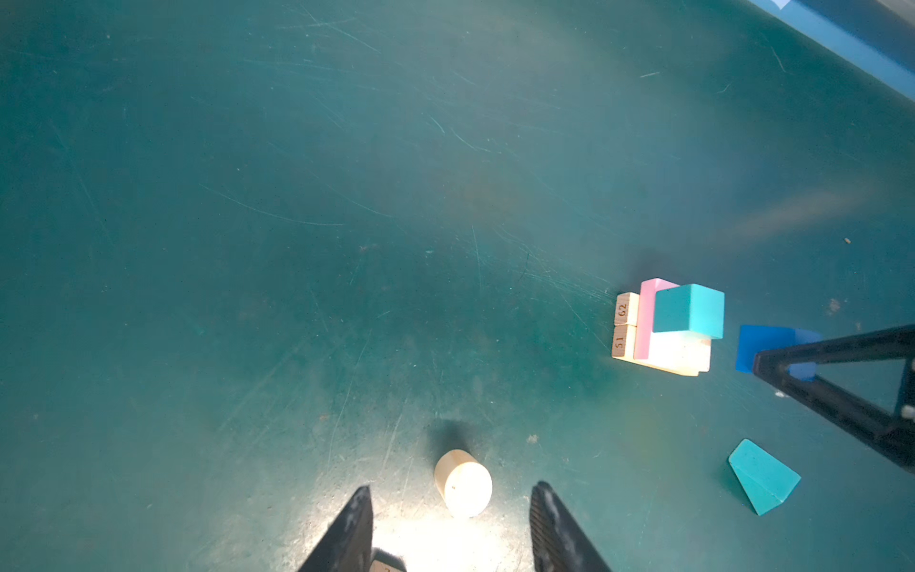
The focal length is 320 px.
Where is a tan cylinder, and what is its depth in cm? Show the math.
Pixel: (462, 483)
Edges: (440, 495), (488, 470)
Size in the image = sqrt((488 - 440)**2 + (495 - 470)**2) = 54 px
Real size ~ 3.1 cm
Depth = focal length * real size / size in the image = 320 * 3.1 / 54 = 18.4 cm
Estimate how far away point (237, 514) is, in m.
0.186
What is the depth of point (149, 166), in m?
0.191
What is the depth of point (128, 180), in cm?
18.7
